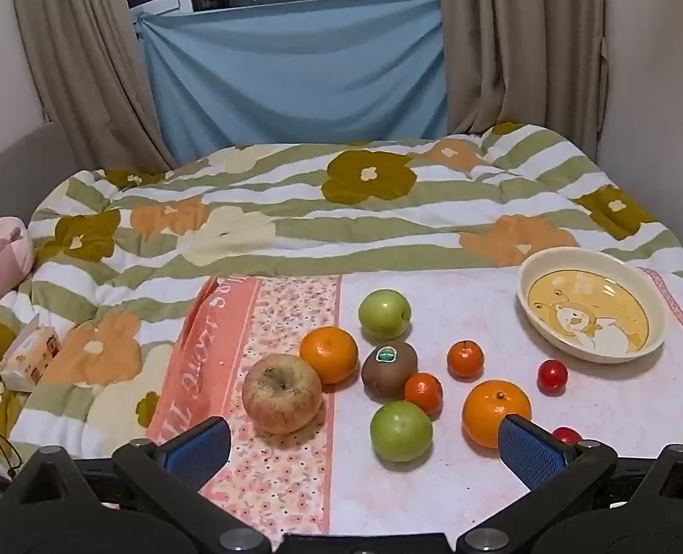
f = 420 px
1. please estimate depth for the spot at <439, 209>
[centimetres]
100.1 centimetres
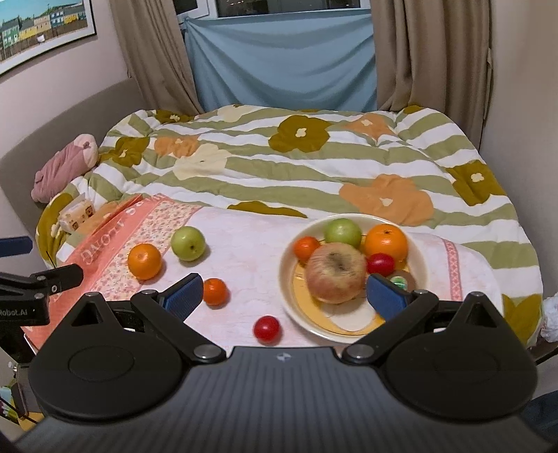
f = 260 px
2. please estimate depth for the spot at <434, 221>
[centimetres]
63.5 centimetres
